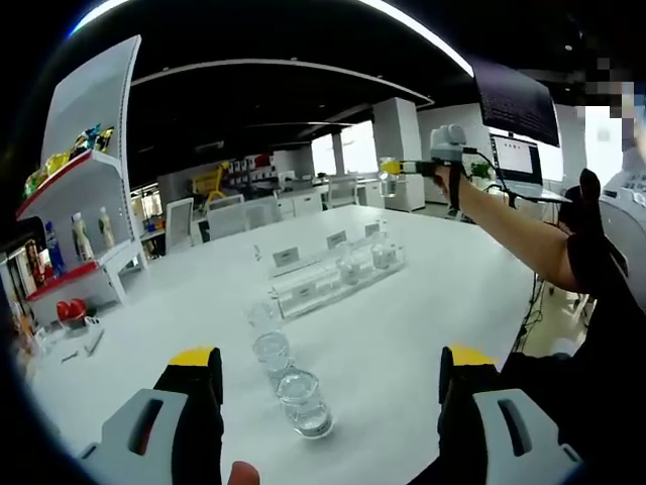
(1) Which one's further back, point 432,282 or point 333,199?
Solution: point 333,199
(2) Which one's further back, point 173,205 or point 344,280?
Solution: point 173,205
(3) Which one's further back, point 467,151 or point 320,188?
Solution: point 320,188
